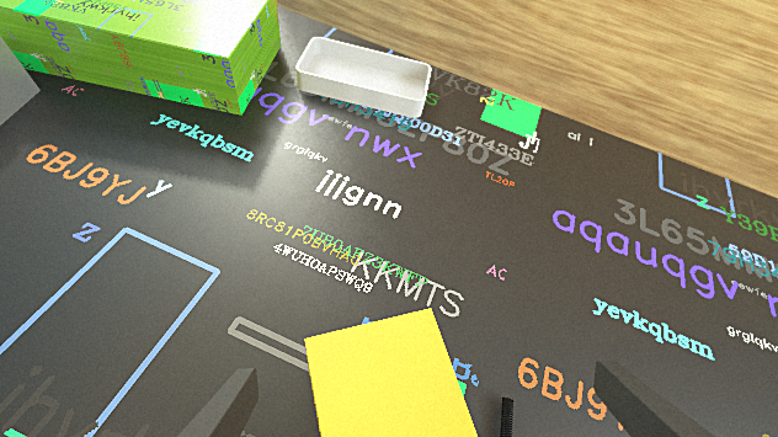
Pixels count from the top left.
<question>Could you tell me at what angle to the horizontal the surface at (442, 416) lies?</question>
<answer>~0°</answer>
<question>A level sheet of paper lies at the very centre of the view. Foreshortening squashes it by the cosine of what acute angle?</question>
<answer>~36°</answer>
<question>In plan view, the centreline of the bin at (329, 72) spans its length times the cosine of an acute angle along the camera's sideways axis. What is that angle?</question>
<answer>~10°</answer>
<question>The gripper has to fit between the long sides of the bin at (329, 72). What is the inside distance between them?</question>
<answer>~0.048 m</answer>
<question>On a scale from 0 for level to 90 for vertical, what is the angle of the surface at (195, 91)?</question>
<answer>~90°</answer>
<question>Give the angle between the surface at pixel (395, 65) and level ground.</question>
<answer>~88°</answer>
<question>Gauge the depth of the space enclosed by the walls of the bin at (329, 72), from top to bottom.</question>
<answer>~0.015 m</answer>
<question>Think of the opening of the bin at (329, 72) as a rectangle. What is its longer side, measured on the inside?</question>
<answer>~0.099 m</answer>
